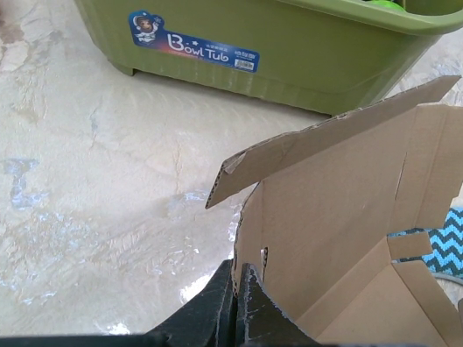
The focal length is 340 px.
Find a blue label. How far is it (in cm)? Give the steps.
Pixel: (146, 25)
Edge pixels: (129, 24), (257, 67)
Apparent size = sqrt((257 - 129)^2 + (67 - 24)^2) = 135 px
True size: about 12.0 cm
Depth = focal length * true size / apparent size = 340 * 12.0 / 135 = 30.2 cm
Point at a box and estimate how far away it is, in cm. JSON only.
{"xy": [337, 218], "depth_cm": 23.1}
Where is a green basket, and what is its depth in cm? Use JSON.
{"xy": [324, 56], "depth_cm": 30.0}
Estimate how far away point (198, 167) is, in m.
0.36
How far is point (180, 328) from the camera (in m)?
0.08
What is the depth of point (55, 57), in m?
0.38
